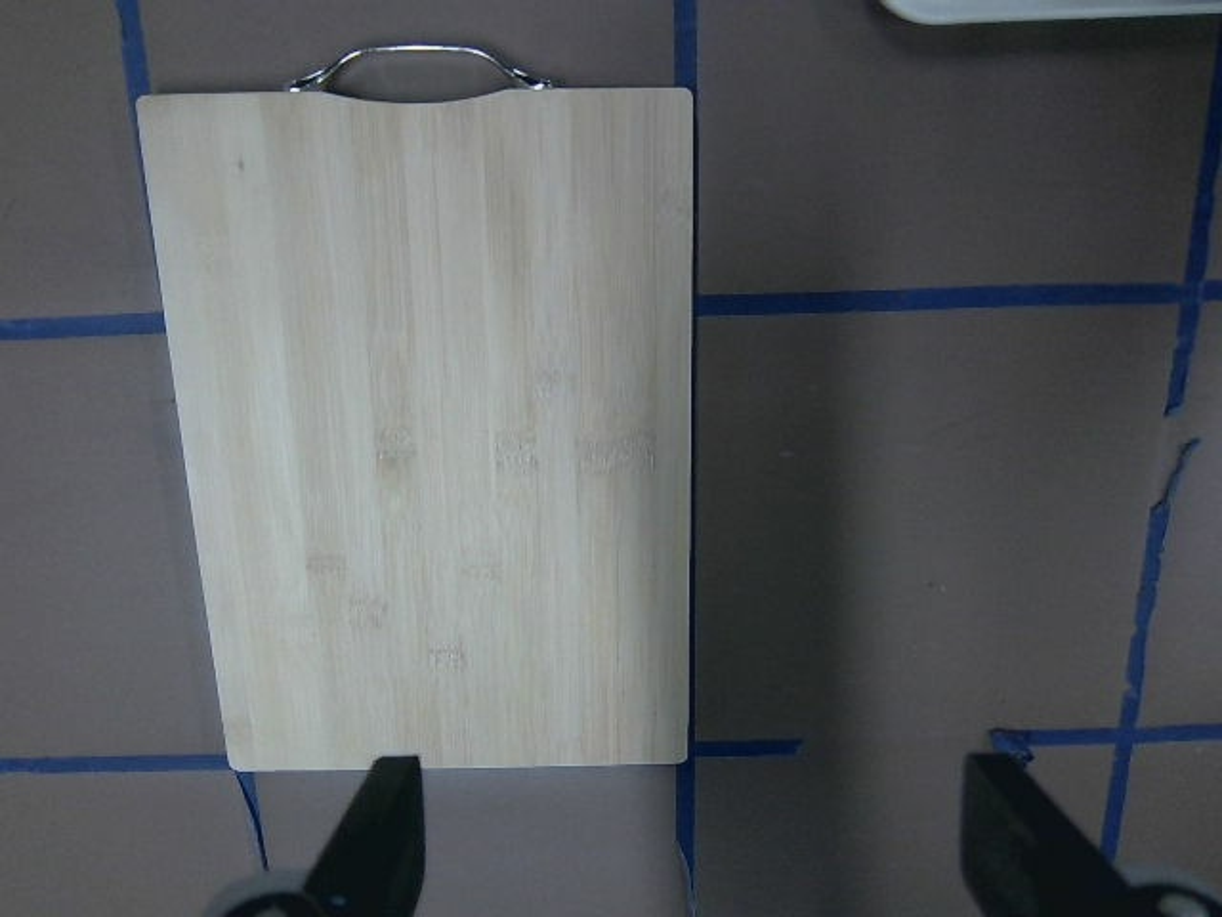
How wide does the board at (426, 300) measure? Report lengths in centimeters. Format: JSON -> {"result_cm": 24.1}
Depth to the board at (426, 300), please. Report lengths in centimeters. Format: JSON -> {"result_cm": 40.3}
